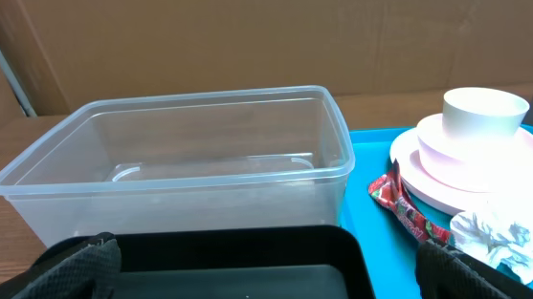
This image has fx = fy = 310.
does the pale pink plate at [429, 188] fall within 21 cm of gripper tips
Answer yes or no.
no
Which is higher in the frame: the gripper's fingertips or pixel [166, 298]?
the gripper's fingertips
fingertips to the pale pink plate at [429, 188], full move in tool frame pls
right by 16.6 cm, then down by 11.4 cm, then forward by 19.6 cm
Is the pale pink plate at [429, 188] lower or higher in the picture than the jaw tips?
higher
